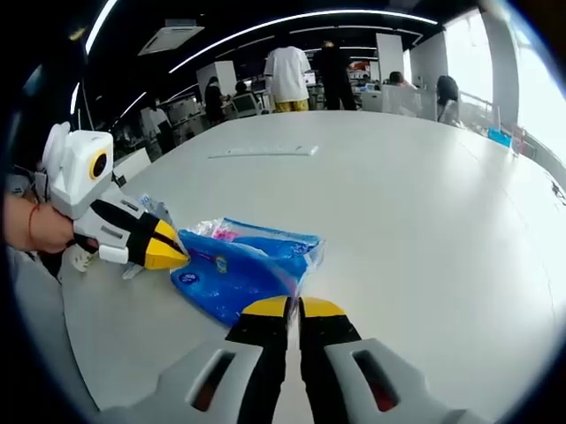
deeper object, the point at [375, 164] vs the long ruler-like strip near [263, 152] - The long ruler-like strip near [263, 152]
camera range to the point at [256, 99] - 2553 millimetres
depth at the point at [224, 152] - 482 millimetres
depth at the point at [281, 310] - 88 millimetres
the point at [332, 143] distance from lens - 408 millimetres
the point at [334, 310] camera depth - 87 millimetres
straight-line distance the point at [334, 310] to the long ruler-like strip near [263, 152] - 398 millimetres
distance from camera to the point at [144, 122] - 3633 millimetres
